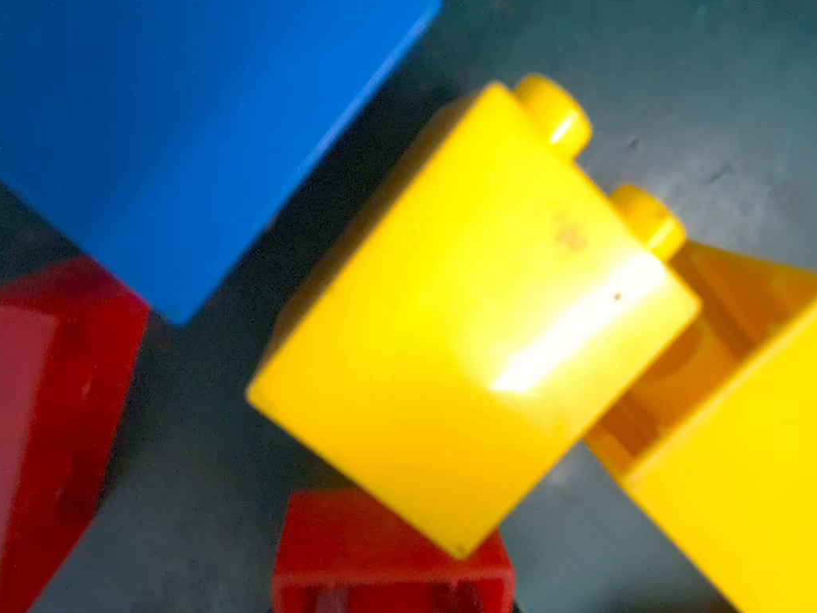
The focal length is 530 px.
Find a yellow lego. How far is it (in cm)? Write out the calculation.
Pixel: (492, 301)
Endpoints: (356, 482), (591, 182)
Span in the image = √((591 − 356)² + (482 − 182)²) = 381 px
True span ≈ 3.8 cm
Depth = focal length × true span ÷ span in the image = 530 × 3.8 ÷ 381 = 5.3 cm
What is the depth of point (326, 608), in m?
0.089
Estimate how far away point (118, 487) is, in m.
0.092
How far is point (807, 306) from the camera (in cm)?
6.0
